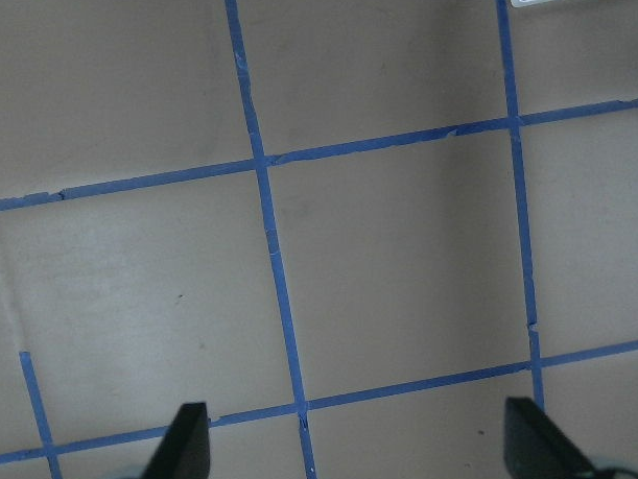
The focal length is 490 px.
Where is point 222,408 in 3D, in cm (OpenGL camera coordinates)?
(-9.4, -16.5, -47.4)

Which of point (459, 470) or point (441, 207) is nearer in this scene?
point (441, 207)

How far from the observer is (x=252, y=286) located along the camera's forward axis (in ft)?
1.501

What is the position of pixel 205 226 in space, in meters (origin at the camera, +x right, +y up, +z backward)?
(-0.105, 0.012, -0.446)

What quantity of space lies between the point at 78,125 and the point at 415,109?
29.9 cm

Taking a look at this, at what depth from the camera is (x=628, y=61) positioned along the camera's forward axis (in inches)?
17.59

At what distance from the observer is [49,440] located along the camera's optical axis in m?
0.467

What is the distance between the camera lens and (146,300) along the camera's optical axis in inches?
17.82

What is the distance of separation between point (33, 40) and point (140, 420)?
358mm

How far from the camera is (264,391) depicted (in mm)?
474

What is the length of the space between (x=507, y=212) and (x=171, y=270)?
0.321m

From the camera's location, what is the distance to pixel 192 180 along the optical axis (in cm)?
43.8

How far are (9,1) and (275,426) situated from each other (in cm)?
45.0

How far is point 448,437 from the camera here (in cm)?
49.5

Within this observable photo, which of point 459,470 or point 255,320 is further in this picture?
point 459,470

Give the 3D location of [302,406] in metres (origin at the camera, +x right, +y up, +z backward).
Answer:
(-0.016, -0.164, -0.479)

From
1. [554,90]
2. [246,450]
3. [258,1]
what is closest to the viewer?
[258,1]

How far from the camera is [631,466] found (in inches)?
20.18

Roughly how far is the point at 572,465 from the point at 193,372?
406mm

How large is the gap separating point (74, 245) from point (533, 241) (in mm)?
429

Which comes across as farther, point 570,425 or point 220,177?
point 570,425

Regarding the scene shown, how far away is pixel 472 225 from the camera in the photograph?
0.462m

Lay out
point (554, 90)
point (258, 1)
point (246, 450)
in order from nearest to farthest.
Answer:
1. point (258, 1)
2. point (554, 90)
3. point (246, 450)
